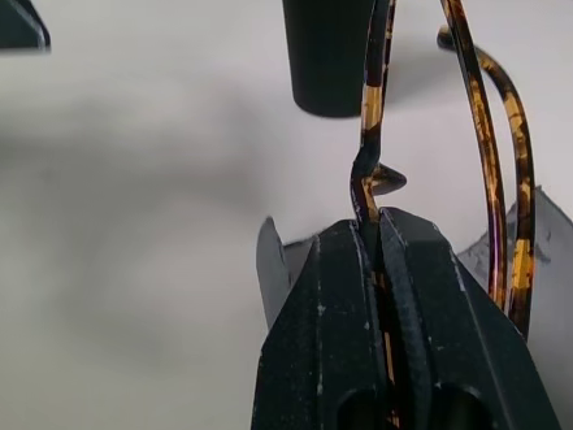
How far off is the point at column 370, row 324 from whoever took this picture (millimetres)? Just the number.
66
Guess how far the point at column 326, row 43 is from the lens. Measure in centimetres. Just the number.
29.2
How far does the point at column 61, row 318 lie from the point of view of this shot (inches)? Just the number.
8.2
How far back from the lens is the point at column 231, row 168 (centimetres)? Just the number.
28.7
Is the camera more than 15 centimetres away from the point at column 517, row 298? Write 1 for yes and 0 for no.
0
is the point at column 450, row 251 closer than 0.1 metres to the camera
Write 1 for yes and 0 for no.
1
